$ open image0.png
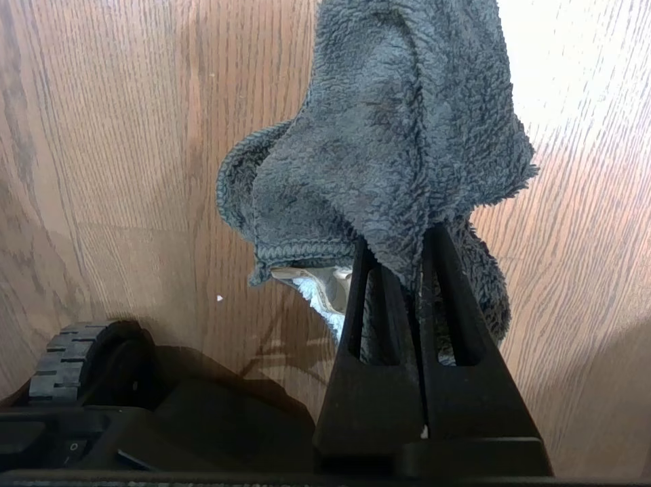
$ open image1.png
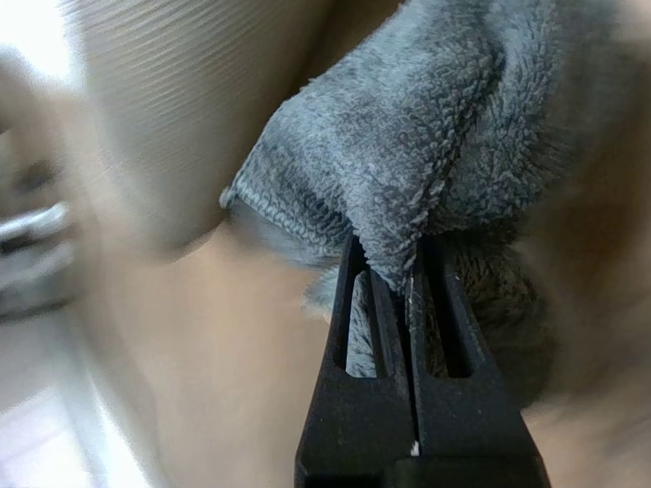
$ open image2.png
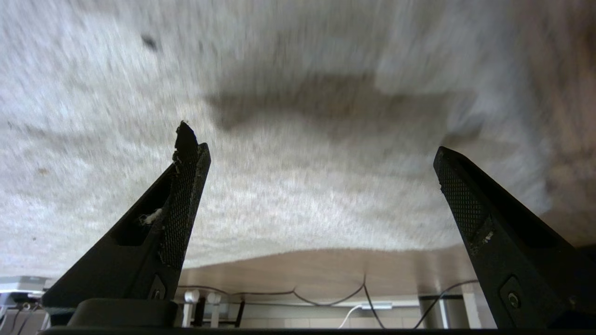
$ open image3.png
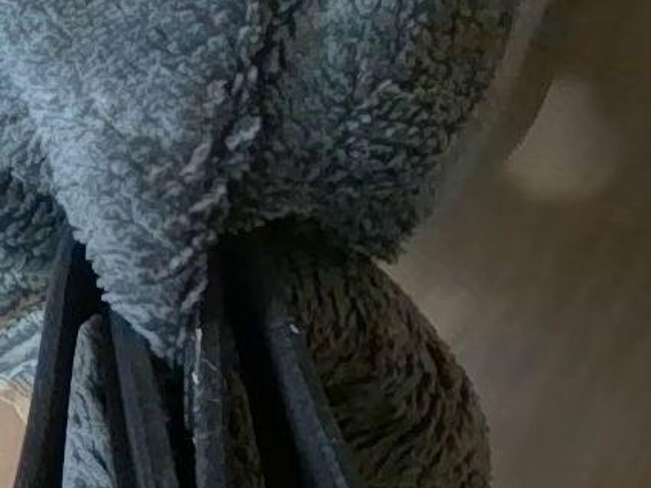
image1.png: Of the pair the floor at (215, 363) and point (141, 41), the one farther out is the floor at (215, 363).
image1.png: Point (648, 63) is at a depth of 5.9 inches.
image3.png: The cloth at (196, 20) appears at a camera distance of 3.9 inches.
